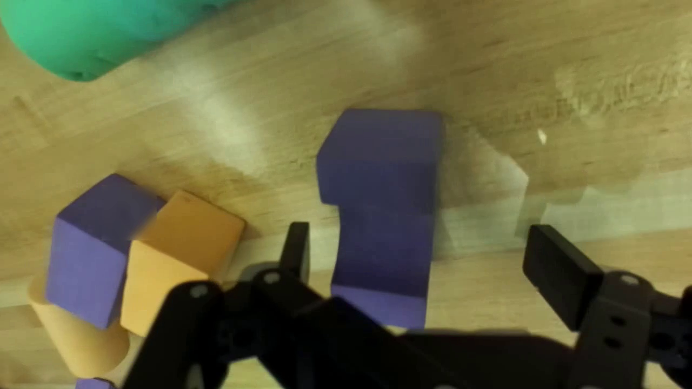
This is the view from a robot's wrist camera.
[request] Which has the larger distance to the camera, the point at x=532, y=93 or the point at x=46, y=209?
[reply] The point at x=46, y=209.
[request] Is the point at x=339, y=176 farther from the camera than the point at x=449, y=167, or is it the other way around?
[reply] The point at x=449, y=167.
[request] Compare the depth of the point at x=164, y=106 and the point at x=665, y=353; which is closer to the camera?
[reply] The point at x=665, y=353.
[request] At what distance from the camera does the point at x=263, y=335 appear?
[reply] 113 millimeters.
